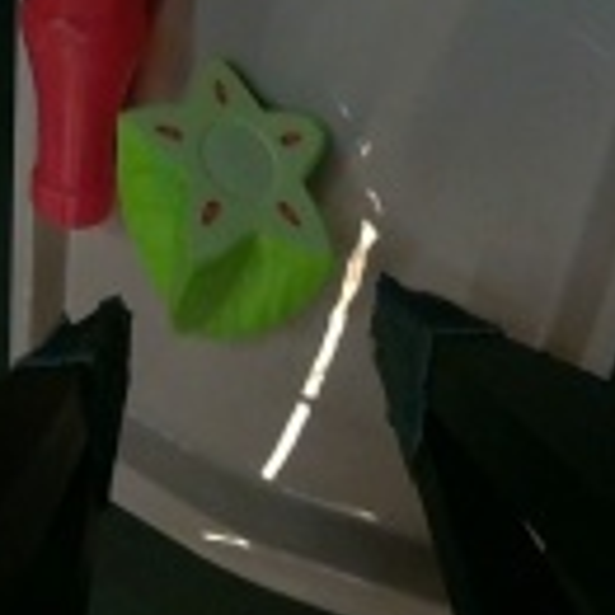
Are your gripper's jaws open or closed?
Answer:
Open
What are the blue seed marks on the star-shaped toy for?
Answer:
The seed marks are reddish-brown, not blue; they look like decoration.
what is distance of the surface at (284, 251) to the camera
Answer:
About 160 millimetres.
The starfruit at (237, 194) is how far from the point at (546, 63)?
Answer:
Approximately 68 millimetres.
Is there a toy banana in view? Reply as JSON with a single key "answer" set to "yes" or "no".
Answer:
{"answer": "no"}
Work out how far the surface at (340, 509) is from the camera's viewpoint.
Answer:
207 millimetres, roughly.
